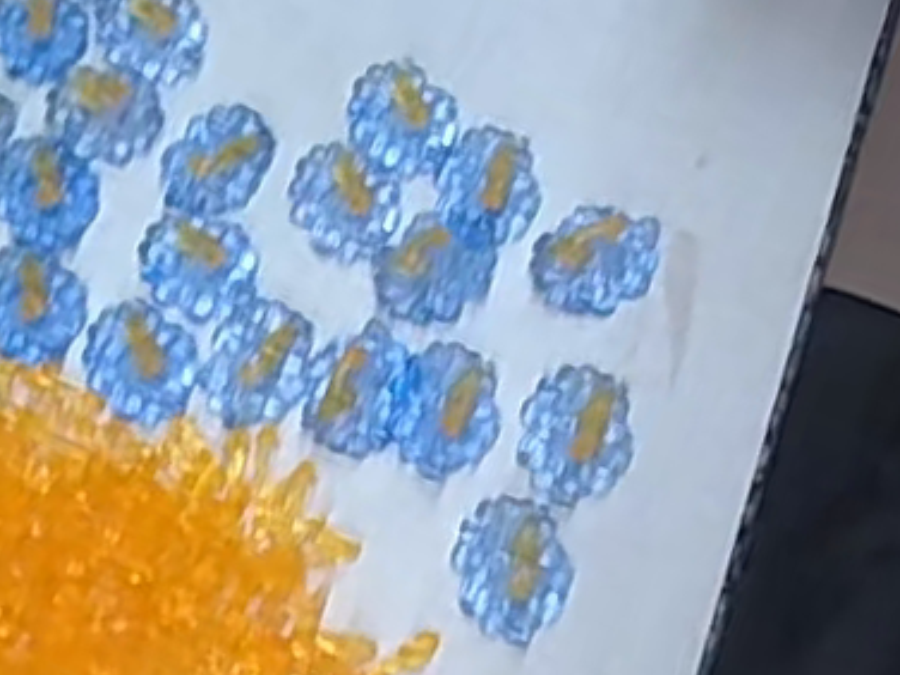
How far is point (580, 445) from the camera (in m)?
0.389
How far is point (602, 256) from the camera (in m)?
0.407
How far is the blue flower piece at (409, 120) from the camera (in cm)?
42.9
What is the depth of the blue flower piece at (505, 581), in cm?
38.2
